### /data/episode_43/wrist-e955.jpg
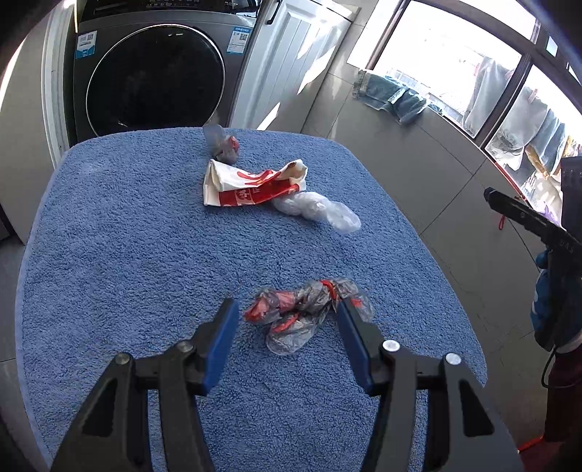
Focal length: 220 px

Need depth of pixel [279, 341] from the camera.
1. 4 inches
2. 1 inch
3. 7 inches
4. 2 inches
3.
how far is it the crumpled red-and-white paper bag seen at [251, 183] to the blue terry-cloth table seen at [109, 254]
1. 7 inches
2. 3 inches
1.
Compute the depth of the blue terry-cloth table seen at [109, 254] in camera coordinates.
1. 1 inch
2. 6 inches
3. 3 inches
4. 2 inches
2.
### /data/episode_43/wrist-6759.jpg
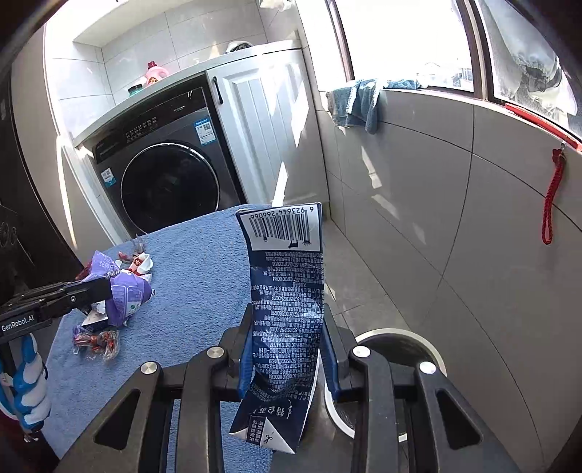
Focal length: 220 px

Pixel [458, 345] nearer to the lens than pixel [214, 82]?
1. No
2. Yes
2.
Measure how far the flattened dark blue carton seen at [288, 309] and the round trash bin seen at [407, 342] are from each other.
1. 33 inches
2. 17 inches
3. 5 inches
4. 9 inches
2.
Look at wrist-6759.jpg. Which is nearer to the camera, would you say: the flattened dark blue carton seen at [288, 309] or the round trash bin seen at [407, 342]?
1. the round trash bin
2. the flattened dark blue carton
2.
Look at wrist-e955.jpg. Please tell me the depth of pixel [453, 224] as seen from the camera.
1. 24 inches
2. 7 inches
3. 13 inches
1.
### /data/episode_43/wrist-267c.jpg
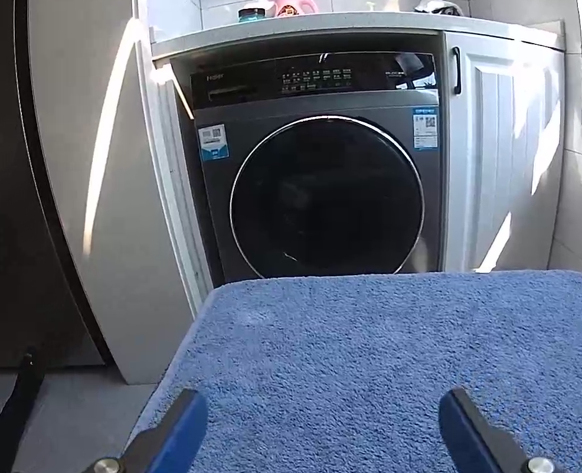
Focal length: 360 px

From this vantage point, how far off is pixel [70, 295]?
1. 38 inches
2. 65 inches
1.
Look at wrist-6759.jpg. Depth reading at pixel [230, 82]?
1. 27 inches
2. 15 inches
1.
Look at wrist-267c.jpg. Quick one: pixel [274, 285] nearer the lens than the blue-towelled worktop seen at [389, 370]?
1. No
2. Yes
1.
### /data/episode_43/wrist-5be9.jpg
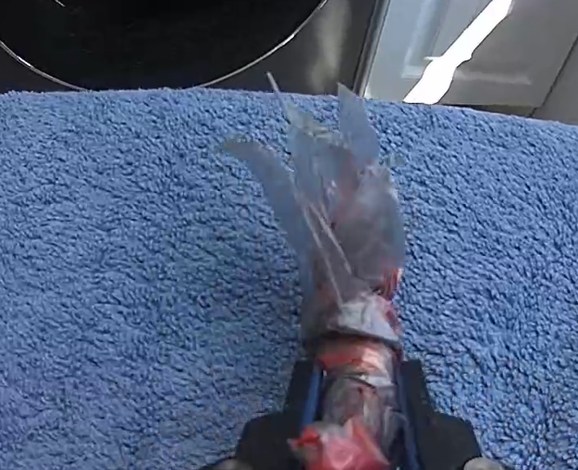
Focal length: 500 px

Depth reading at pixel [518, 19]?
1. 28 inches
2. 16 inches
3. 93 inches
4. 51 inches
1.
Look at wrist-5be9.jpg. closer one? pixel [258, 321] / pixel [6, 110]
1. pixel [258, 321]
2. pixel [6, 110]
1.
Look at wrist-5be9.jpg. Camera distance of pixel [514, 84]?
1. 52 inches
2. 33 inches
2.
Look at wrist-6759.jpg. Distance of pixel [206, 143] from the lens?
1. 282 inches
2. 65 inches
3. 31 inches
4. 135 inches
3.
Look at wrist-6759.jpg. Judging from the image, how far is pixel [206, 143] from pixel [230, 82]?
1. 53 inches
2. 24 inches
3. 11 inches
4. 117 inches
3.
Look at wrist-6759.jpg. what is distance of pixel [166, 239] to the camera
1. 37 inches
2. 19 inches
2.
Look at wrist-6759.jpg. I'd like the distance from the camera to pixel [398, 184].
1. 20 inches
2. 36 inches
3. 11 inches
1.
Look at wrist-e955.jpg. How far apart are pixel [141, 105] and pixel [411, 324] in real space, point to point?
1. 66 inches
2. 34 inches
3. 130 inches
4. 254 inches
2.
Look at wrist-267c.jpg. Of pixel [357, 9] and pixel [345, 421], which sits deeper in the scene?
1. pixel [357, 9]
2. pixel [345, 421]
1.
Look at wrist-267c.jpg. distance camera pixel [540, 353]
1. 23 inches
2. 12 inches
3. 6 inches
2.
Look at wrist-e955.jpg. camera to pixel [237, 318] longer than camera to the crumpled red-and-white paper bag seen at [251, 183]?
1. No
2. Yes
1.
